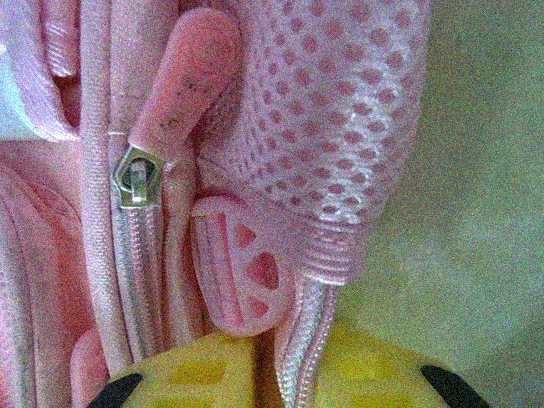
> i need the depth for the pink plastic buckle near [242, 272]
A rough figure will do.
7 cm.
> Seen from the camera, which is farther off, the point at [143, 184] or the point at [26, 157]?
The point at [26, 157].
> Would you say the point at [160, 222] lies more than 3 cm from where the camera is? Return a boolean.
True
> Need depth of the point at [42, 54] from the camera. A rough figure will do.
7 cm.
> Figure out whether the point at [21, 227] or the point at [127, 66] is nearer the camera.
The point at [127, 66].
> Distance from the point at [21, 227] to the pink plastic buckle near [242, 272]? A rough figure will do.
7 cm.
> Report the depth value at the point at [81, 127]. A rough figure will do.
7 cm.
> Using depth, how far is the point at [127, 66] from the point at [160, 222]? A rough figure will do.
3 cm.
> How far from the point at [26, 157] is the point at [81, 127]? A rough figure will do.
4 cm.
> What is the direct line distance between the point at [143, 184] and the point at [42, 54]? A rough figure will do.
4 cm.
